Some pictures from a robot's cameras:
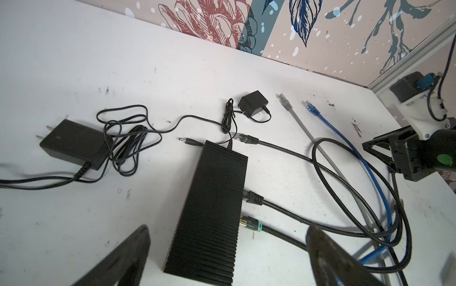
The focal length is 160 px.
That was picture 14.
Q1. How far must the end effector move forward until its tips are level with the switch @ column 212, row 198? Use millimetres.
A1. Something like 78 mm.

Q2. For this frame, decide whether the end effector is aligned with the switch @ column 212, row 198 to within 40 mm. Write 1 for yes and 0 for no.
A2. 0

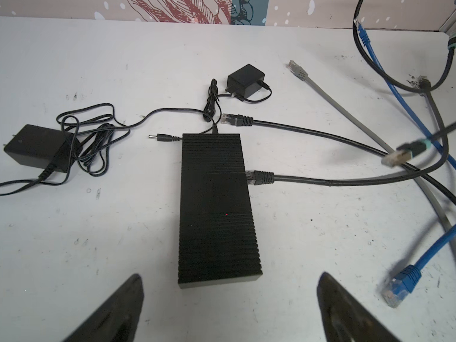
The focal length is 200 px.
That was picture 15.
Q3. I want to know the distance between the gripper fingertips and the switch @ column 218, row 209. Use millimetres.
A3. Around 89 mm to the switch @ column 218, row 209.

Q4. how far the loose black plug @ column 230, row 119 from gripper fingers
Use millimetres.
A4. About 210 mm straight-line.

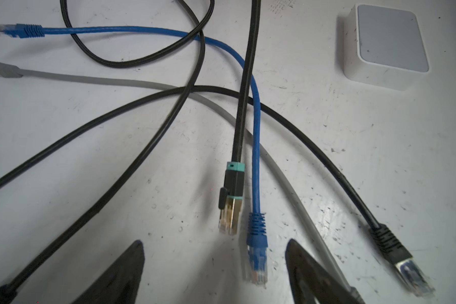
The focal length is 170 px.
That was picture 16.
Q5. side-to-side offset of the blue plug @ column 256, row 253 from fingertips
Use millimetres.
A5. Estimate: 32 mm right.

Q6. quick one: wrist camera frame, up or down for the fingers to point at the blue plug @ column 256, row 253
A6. Down, toward the blue plug @ column 256, row 253.

